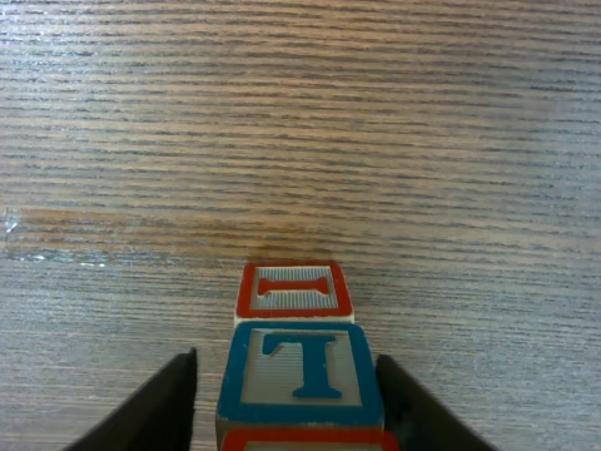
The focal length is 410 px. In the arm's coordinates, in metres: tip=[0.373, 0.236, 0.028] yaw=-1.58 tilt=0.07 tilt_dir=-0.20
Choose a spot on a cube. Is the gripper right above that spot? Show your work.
Cube: at (292, 292)
Spot straight below the gripper: (282, 290)
Offset right in the picture ~ 0.003 m
Offset up in the picture ~ 0.010 m
Picture right, in the arm's axes = (cos(yaw), sin(yaw)) = (cos(-1.58), sin(-1.58)) = (-0.009, -1.000)
Picture up, in the arm's axes = (-sin(yaw), cos(yaw)) = (1.000, -0.009)
Move = offset right * picture right + offset up * picture up = 0.003 * (-0.009, -1.000) + 0.010 * (1.000, -0.009) = (0.010, -0.003) m
New position = tip + move = (0.373, 0.236) + (0.010, -0.003) = (0.383, 0.233) m
Distance to move = sqrt(0.010**2 + (-0.003)**2) = 0.010 m
Lined up (within 0.02 m)? 0.010 < 0.02, so yes
